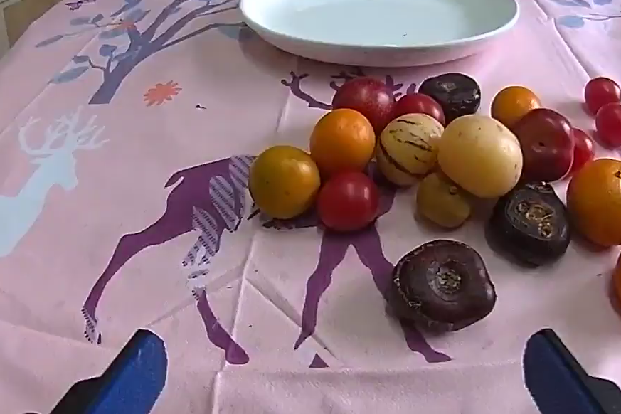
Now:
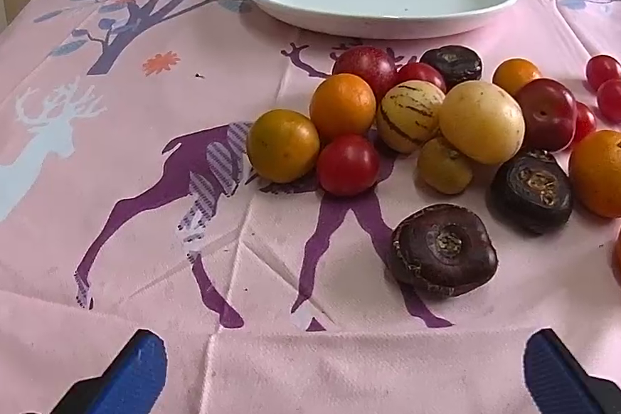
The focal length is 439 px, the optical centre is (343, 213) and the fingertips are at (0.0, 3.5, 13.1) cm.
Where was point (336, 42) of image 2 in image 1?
[335, 70]
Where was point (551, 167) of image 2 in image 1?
[549, 198]
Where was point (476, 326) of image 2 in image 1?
[475, 360]
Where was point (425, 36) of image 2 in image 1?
[423, 63]
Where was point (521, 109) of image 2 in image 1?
[519, 142]
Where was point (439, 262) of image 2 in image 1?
[439, 298]
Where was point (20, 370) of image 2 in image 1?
[30, 401]
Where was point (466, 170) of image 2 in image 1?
[464, 205]
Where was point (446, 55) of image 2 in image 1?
[445, 83]
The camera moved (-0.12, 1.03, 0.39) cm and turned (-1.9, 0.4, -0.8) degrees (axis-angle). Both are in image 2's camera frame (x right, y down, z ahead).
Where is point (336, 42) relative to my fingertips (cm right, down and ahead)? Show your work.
Same point in image 1: (335, 70)
Lens distortion: too large to triangulate
Estimated depth ≈ 32.0 cm
Right of the camera ≈ -0.6 cm
Down from the camera ≈ -13.2 cm
Offset = (right, down, depth) - fingertips = (-0.6, -13.2, 32.0) - (0.0, 3.5, 13.1) = (-0.6, -16.7, 18.9) cm
Between the fingers? no
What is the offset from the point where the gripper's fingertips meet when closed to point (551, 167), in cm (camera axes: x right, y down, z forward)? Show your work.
Same point in image 1: (549, 198)
Lens distortion: too large to triangulate
Estimated depth ≈ 20.2 cm
Right of the camera ≈ 10.4 cm
Down from the camera ≈ -2.3 cm
Offset = (right, down, depth) - fingertips = (10.4, -2.3, 20.2) - (0.0, 3.5, 13.1) = (10.4, -5.8, 7.1) cm
Between the fingers? no
